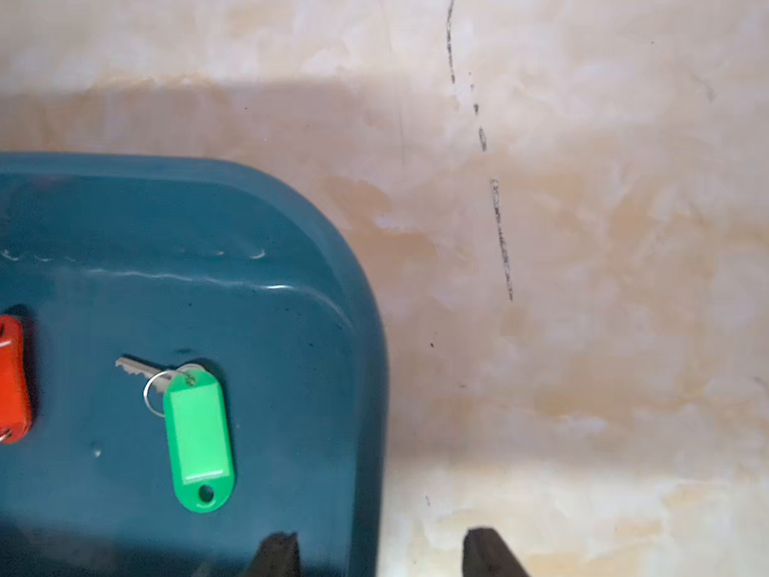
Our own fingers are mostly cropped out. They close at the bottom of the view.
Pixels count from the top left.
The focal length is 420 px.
Looking down the gripper's axis, the fingertips are behind the green tag seen at (x=199, y=435) by 5.9 cm.
The side-to-side move that centers the gripper on the green tag seen at (x=199, y=435) is 6.6 cm to the left.
